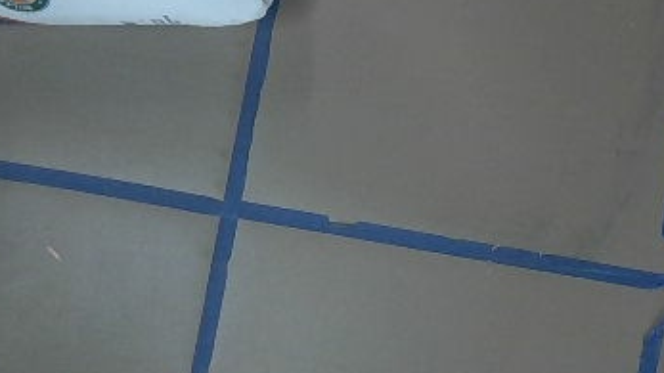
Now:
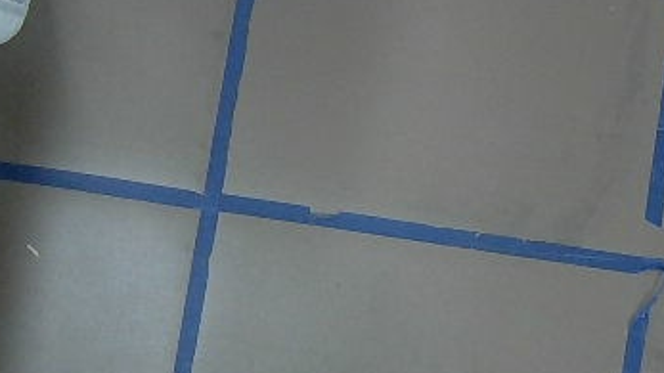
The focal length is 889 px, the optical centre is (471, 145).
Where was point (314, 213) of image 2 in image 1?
[332, 222]
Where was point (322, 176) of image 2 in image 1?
[341, 186]
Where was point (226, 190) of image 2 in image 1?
[246, 197]
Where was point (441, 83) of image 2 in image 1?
[461, 95]
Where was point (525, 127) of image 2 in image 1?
[543, 141]
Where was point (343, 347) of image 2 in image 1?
[358, 356]
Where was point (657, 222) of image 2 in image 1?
out of view
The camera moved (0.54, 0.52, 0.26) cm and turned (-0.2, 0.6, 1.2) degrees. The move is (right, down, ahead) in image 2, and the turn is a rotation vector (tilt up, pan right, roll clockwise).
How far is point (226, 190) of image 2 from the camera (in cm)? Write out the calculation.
In image 1: (246, 197)
Lens distortion: small
Without the rotation = (246, 197) rotated by (0.2, -0.6, -1.2) degrees = (237, 199)
Shift in x = 237 − 226 = 11 px
Pixels from centre = 237 − 471 = -234 px
Depth = (focal length × move right − pixels from centre × move ahead) ÷ shift = (889 × 0.54 − (-234) × 0.26) ÷ 11 = (480.06 − (-60.84)) ÷ 11 = 540.9 ÷ 11 = 49.2 cm
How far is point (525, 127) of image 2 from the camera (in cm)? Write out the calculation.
In image 1: (543, 141)
Lens distortion: small
Without the rotation = (543, 141) rotated by (0.2, -0.6, -1.2) degrees = (534, 136)
Shift in x = 534 − 525 = 9 px, too small to triangulate
Estimated depth ≈ 49.7 cm
